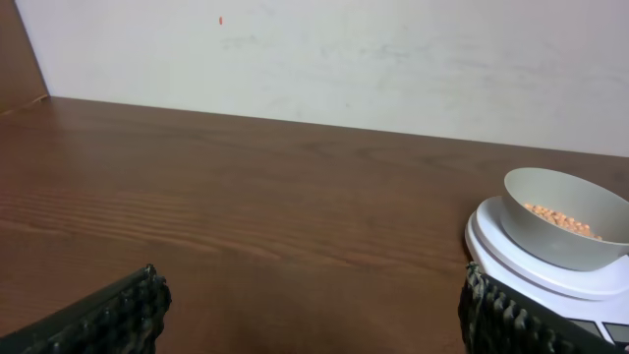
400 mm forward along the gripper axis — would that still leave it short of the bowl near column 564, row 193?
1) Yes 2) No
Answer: 2
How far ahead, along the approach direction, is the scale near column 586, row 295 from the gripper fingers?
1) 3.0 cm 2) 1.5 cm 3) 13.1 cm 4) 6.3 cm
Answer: 3
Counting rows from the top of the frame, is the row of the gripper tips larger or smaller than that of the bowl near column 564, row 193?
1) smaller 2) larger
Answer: 2
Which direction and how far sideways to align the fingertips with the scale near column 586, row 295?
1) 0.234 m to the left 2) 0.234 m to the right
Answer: 2
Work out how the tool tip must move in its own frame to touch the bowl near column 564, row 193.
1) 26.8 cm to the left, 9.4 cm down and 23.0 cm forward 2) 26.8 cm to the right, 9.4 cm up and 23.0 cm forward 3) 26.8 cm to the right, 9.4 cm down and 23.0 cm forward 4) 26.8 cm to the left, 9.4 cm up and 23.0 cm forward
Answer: 3
